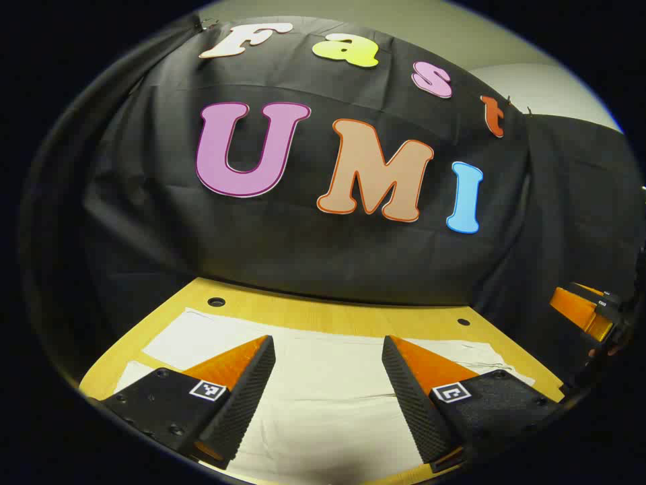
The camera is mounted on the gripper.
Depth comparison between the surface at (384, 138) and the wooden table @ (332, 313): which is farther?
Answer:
The wooden table @ (332, 313).
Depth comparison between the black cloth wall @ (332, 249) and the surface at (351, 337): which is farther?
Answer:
The black cloth wall @ (332, 249).
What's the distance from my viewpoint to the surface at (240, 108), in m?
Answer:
~0.434 meters.
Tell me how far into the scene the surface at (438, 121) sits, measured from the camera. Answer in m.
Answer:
~0.465 meters.
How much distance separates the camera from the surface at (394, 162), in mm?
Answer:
~505 millimeters.
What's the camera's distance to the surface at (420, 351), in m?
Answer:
~0.115 meters.
